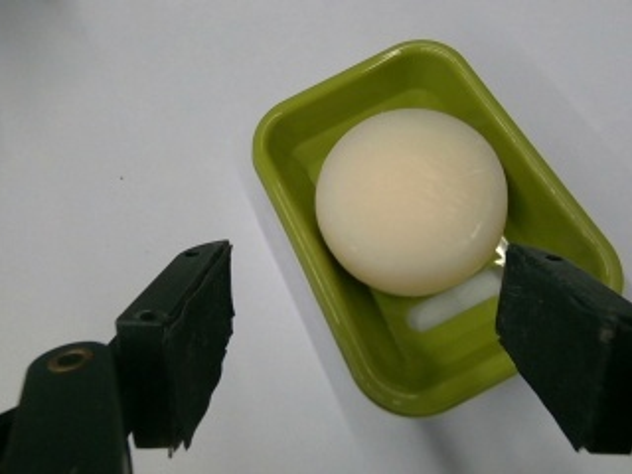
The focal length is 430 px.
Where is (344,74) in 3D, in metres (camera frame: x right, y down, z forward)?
(0.012, -0.068, 0.178)

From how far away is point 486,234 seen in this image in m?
0.14

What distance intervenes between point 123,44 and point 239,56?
0.08 m

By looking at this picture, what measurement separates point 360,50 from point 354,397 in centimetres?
17.0

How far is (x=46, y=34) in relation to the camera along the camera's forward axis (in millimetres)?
273

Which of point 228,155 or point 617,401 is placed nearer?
point 617,401

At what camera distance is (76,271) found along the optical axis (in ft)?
0.69

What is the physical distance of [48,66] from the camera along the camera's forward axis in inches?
10.37

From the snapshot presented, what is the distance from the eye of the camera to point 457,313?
0.17m

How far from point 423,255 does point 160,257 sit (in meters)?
0.13

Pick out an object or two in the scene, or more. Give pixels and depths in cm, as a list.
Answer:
- soap (411, 200): 14.4 cm
- dish (291, 186): 17.2 cm

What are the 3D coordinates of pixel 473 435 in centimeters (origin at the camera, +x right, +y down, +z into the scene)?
(5.8, 7.3, 15.6)

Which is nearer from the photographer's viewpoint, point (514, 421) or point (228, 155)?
point (514, 421)

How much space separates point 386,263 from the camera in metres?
0.14

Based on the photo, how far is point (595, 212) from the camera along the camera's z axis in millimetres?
175

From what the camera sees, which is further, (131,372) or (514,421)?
(514,421)

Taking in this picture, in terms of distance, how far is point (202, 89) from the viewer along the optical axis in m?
0.23
